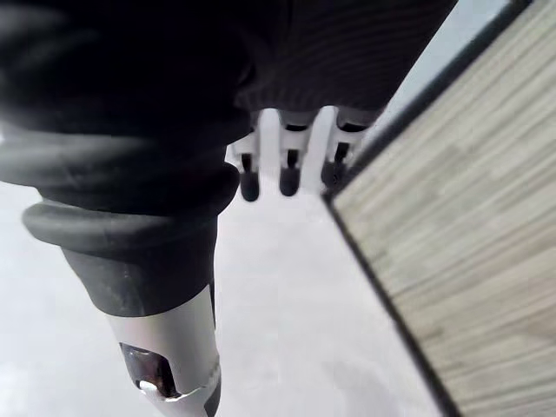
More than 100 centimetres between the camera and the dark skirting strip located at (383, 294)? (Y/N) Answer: N
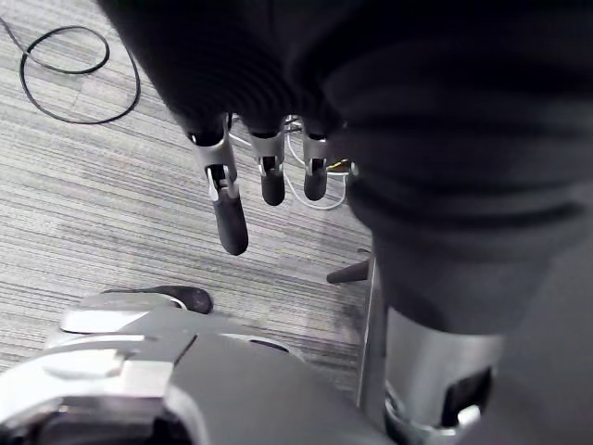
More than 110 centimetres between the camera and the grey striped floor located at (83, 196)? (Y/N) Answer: N
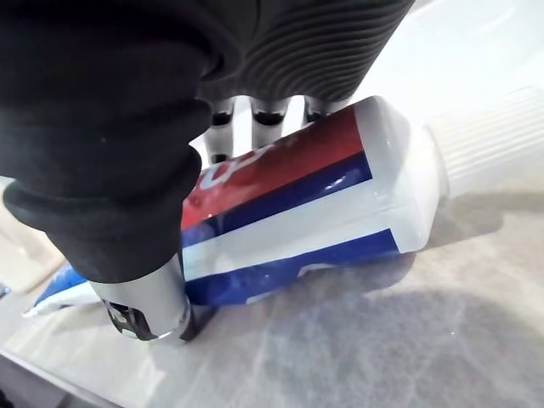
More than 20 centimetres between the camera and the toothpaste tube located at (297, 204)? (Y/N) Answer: N
